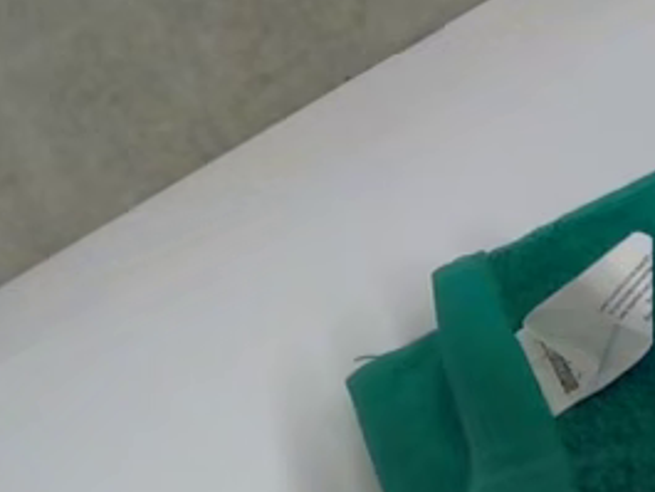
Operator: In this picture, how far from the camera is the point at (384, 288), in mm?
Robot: 363 mm or so.
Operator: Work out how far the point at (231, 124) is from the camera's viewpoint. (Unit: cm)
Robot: Roughly 65.4 cm.
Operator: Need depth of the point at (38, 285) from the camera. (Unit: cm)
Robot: 63.3 cm.
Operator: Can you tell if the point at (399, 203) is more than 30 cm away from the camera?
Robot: Yep
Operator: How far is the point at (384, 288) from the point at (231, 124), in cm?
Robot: Roughly 31.7 cm in a straight line.
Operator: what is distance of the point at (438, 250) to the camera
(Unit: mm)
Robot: Depth: 364 mm.
